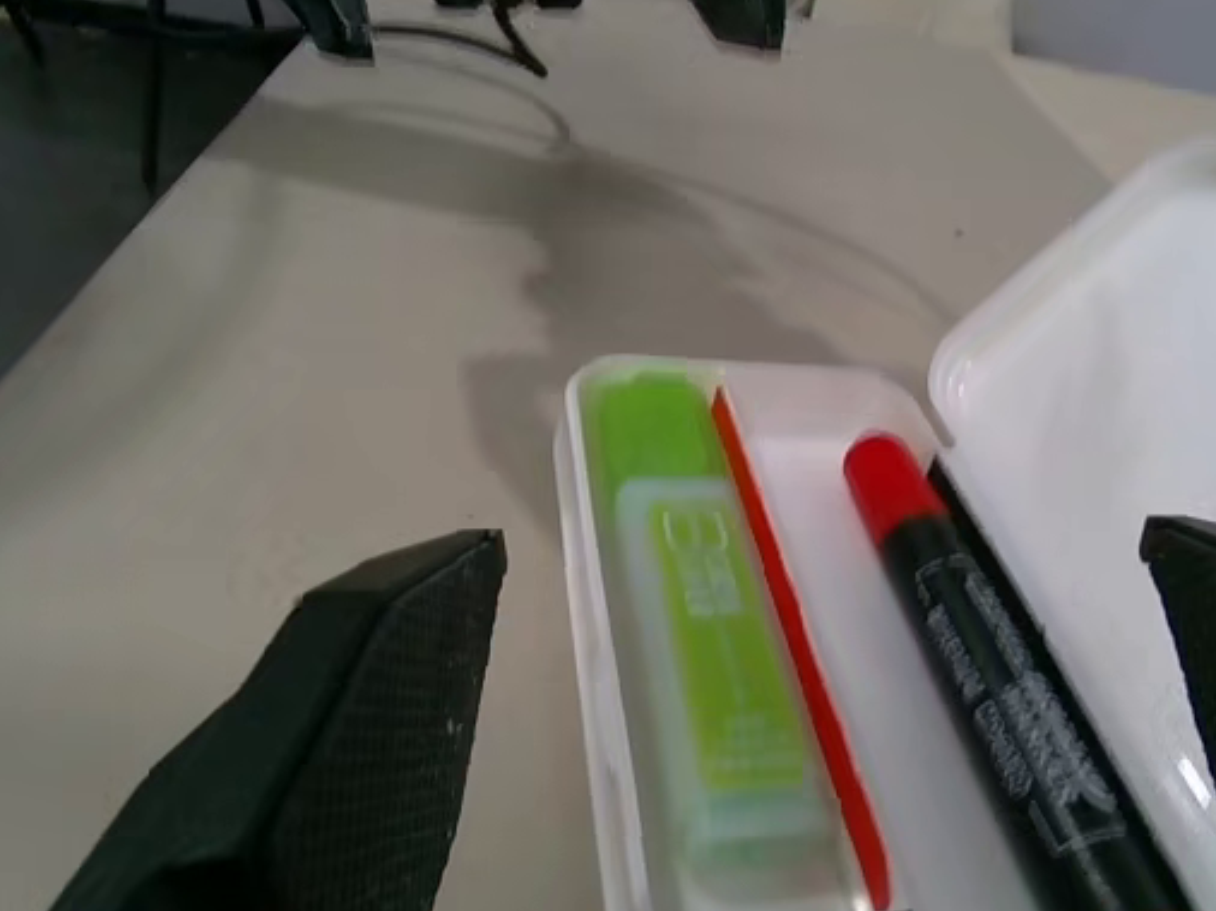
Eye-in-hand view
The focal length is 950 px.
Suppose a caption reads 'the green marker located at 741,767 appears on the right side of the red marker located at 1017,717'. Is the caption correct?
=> no
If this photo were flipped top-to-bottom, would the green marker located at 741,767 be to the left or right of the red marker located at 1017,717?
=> left
